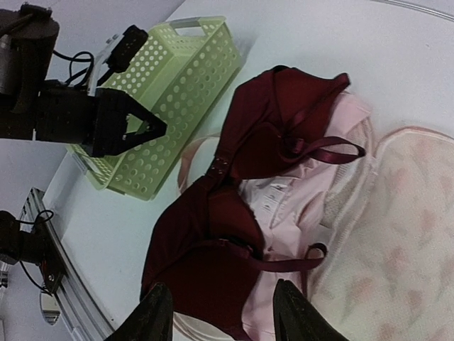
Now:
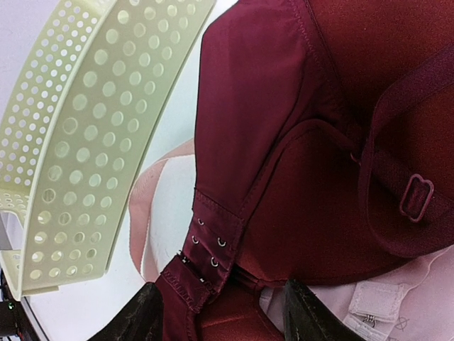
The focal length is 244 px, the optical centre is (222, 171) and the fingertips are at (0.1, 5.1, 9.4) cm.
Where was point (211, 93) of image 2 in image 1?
[234, 108]
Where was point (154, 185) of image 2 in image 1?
[196, 149]
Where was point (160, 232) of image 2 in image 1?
[194, 170]
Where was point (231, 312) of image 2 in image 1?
[224, 191]
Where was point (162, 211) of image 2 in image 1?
[197, 161]
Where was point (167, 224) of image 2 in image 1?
[199, 166]
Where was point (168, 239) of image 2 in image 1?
[197, 173]
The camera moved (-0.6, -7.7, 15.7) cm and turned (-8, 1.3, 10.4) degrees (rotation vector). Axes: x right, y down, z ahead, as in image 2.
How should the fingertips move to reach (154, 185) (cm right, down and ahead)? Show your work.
In image 1: (196, 149)
Lens distortion: small
Corrected for the turn = (196, 149) rotated by (8, -1.3, -10.4) degrees = (183, 120)
Shift in y = 120 - 185 = -65 px
Pixels from centre = 120 - 171 = -51 px
Depth = (focal length * move down - pixels from centre * move ahead) / shift = (244 * (-7.7) - (-51) * 15.7) / (-65) = (-1878.8 - (-800.7)) / (-65) = -1078.1 / (-65) = 16.6 cm
Right of the camera = (x - centre x) * depth / focal length = (154 - 222) * 16.6 / 244 = -4.6 cm
Down from the camera = (y - centre y) * depth / focal length = (185 - 171) * 16.6 / 244 = 1.0 cm
From the fingertips = (right, down, depth) - fingertips = (-4.6, 1.0, 16.6) - (0.1, 5.1, 9.4) = (-4.7, -4.1, 7.2) cm
Between the fingers? no
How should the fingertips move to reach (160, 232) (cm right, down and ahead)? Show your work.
In image 1: (194, 170)
Lens distortion: small
Corrected for the turn = (194, 170) rotated by (8, -1.3, -10.4) degrees = (185, 141)
Shift in y = 141 - 232 = -91 px
Pixels from centre = 141 - 171 = -30 px
Depth = (focal length * move down - pixels from centre * move ahead) / shift = (244 * (-7.7) - (-30) * 15.7) / (-91) = (-1878.8 - (-471)) / (-91) = -1407.8 / (-91) = 15.5 cm
Right of the camera ~ -4.1 cm
Down from the camera ~ 4.1 cm
From the fingertips = (right, down, depth) - fingertips = (-4.1, 4.1, 15.5) - (0.1, 5.1, 9.4) = (-4.2, -1.0, 6.1) cm
Between the fingers? no
